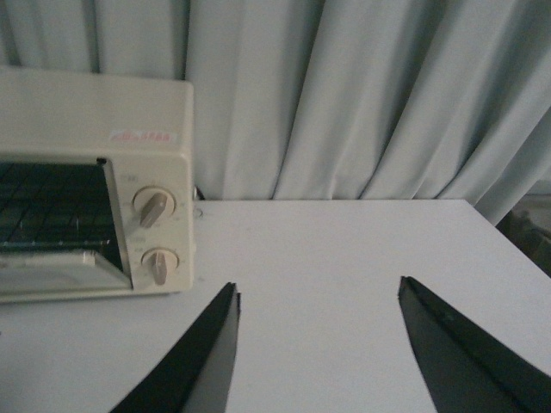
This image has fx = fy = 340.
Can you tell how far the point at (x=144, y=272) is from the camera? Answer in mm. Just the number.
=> 358
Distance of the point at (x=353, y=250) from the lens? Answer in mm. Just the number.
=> 544
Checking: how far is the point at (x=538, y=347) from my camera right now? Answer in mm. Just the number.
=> 448
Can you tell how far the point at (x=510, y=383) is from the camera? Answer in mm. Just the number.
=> 61
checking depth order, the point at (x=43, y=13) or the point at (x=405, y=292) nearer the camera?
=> point at (x=405, y=292)
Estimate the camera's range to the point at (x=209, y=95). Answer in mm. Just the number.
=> 458
